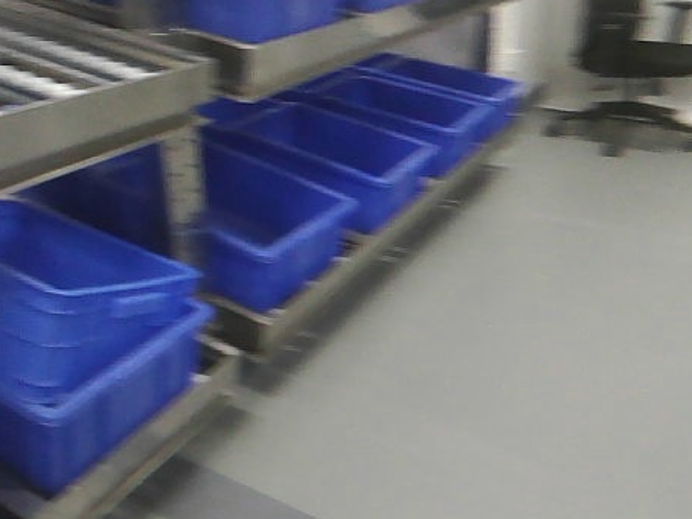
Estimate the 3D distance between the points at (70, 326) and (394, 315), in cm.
111.8
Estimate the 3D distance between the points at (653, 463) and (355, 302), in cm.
93.0
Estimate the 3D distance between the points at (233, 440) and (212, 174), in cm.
71.8
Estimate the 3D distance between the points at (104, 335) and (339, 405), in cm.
66.0
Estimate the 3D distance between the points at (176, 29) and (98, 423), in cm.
70.1
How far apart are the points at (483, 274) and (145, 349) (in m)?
1.231
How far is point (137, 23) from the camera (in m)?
1.261
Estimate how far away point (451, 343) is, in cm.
182.3
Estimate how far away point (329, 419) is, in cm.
158.5
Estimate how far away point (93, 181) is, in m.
1.686
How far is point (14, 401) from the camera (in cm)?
101.1
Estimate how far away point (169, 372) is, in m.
1.247
